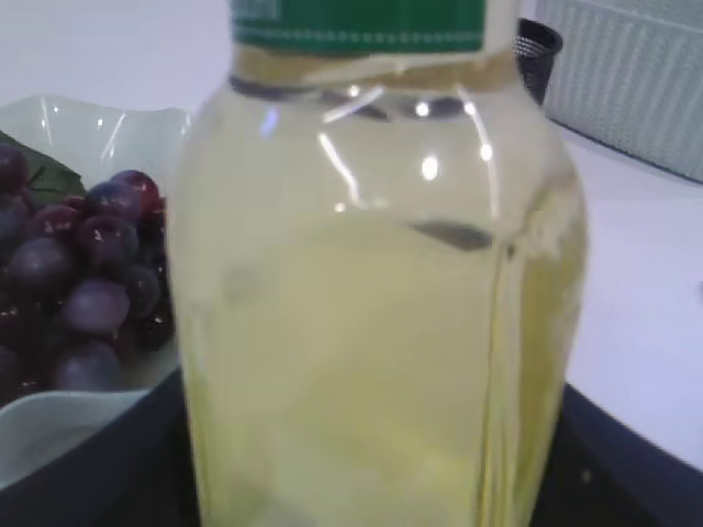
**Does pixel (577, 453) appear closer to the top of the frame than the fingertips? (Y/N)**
N.

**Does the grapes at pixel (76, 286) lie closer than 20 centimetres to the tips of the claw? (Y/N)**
Y.

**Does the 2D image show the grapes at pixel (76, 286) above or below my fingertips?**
Above.

